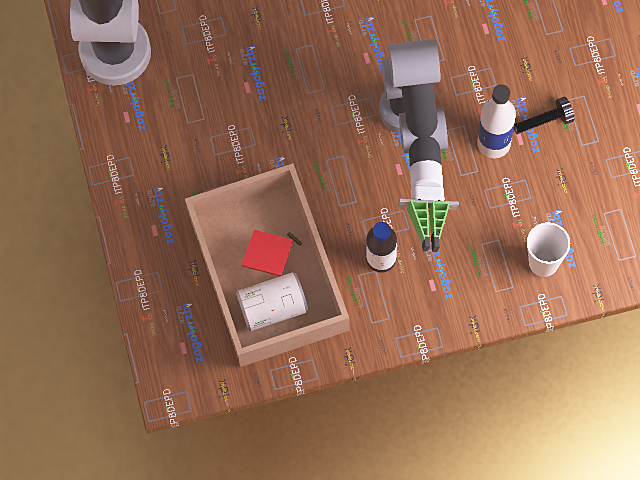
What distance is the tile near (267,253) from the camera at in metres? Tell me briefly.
Relative to the camera, the tile near (267,253) sits at a depth of 3.69 metres.

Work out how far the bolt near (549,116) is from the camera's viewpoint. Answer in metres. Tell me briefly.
Along the camera's viewing axis, the bolt near (549,116) is 3.78 metres out.

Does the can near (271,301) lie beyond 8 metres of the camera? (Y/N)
N

